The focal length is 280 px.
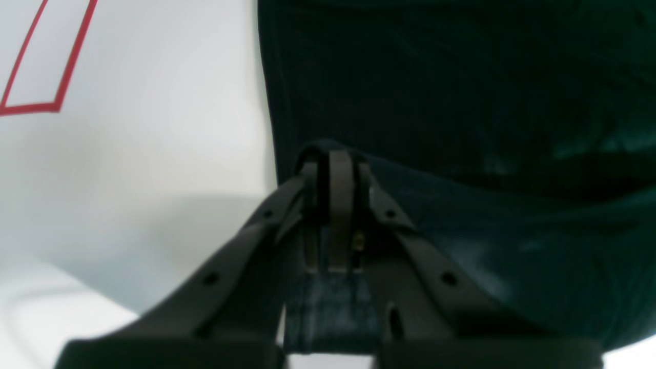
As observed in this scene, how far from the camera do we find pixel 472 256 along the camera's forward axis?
7.62 inches

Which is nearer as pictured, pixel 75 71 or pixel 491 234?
pixel 491 234

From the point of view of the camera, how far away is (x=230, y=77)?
25.4 cm

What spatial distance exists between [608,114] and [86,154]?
44.1 centimetres

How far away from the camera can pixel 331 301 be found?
0.18m

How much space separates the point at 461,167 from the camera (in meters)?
0.22

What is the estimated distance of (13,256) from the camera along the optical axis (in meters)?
0.22

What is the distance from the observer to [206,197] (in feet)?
0.72

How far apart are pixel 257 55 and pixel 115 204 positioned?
0.581 feet

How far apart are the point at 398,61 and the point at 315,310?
21.5 centimetres

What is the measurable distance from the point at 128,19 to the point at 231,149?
202mm

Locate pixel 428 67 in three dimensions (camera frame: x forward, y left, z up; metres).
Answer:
(0.243, -0.083, 0.105)

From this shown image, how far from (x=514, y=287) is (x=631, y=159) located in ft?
0.47

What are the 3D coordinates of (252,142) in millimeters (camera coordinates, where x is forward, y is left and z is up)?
(233, 68, 38)

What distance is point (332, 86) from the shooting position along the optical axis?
0.804ft

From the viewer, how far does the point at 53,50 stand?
282mm

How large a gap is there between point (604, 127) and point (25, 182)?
1.605ft

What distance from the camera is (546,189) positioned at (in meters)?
0.22

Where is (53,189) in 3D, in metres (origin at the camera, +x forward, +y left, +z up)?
(0.233, 0.238, -0.002)
